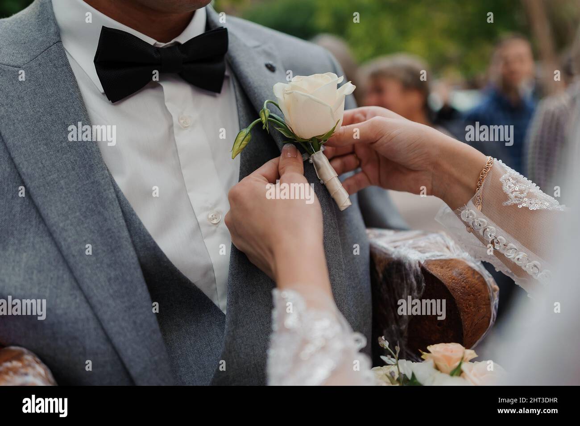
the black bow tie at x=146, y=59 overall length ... 11.3cm
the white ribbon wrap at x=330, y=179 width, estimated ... 1.4cm
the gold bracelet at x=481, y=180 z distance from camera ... 71.7cm
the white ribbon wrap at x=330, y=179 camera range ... 67.9cm
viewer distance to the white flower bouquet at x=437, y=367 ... 63.6cm
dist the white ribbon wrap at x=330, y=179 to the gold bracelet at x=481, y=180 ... 14.4cm
